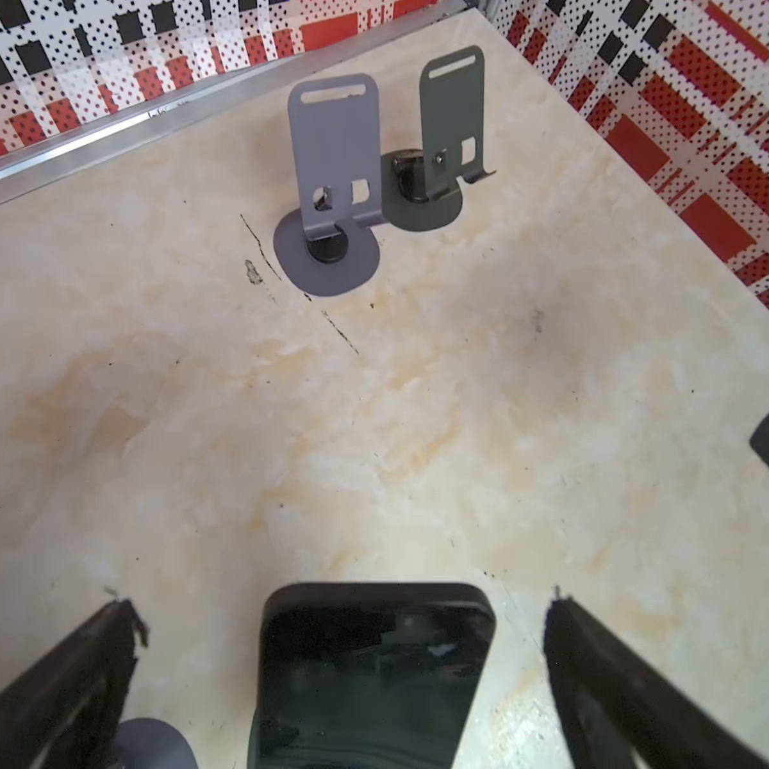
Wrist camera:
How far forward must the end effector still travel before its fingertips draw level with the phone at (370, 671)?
20 millimeters
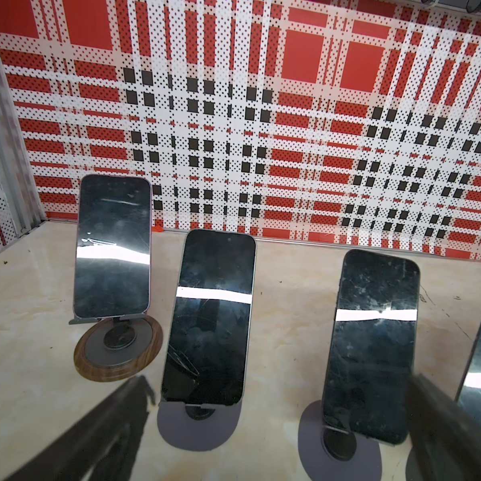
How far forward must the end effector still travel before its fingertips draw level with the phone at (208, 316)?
130 millimeters
